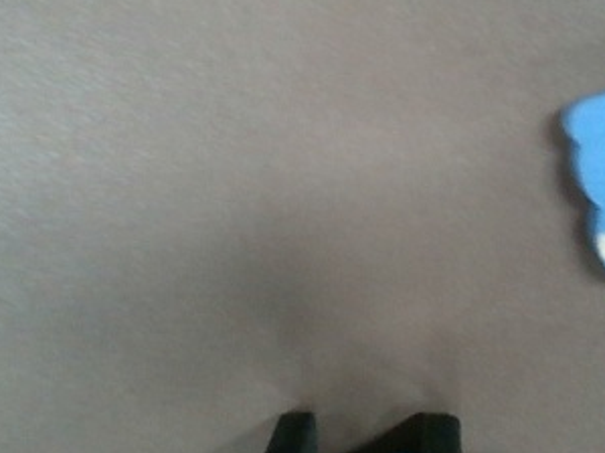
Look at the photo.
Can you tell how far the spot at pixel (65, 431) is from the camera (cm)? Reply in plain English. In camera coordinates, the spot at pixel (65, 431) has a depth of 16.6 cm.
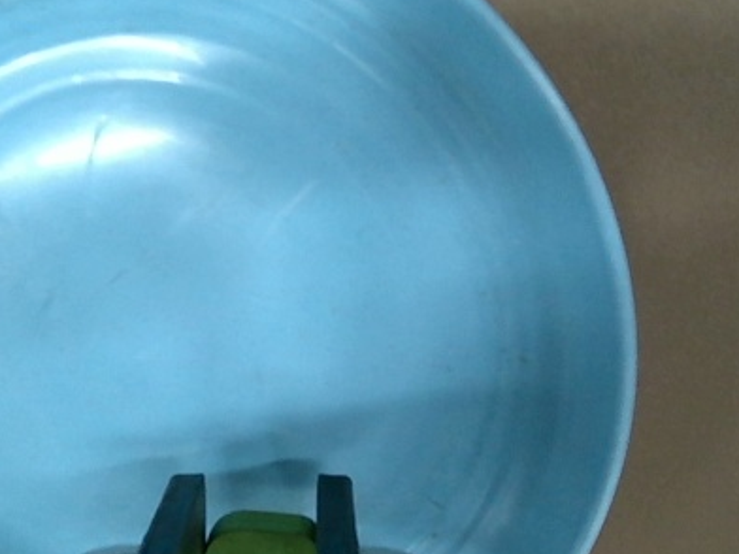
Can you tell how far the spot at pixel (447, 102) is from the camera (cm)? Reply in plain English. In camera coordinates, the spot at pixel (447, 102) has a depth of 14.0 cm.
